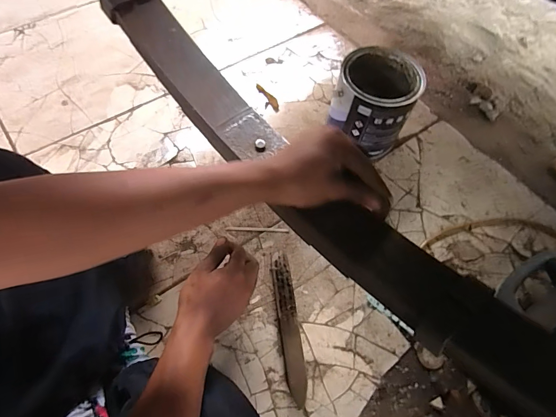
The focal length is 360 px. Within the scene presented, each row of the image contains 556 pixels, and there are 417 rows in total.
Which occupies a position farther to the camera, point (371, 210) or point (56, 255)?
point (371, 210)

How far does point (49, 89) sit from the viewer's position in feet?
2.419

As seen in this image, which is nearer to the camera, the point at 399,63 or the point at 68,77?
the point at 399,63

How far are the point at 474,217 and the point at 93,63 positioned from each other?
84.9 cm

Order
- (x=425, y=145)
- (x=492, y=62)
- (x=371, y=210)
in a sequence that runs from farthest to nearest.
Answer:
(x=492, y=62) → (x=425, y=145) → (x=371, y=210)

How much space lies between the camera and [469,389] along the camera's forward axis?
1.815 ft

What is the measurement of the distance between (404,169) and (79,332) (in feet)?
2.007

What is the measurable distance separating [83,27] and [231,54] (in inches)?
14.04

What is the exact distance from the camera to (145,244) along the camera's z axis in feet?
1.049

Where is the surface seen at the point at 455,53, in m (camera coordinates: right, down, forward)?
(0.417, -0.365, 0.864)

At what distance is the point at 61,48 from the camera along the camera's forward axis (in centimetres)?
79.5

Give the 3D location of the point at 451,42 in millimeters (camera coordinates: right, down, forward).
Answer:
(417, -398, 880)

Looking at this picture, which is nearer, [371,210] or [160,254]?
[371,210]

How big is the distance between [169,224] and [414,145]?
0.585m

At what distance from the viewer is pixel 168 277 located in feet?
1.932

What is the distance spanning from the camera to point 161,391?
366 millimetres

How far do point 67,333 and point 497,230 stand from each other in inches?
27.11

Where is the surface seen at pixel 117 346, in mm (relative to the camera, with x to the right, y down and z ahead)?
(-199, 170, 434)

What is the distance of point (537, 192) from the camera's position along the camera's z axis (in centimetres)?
69.0

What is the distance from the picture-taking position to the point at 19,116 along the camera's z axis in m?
0.702

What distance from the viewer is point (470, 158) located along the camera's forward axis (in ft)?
2.393

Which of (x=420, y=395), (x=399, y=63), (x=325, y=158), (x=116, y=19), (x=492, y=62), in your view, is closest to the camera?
(x=325, y=158)

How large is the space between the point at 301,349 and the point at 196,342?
19.3 centimetres
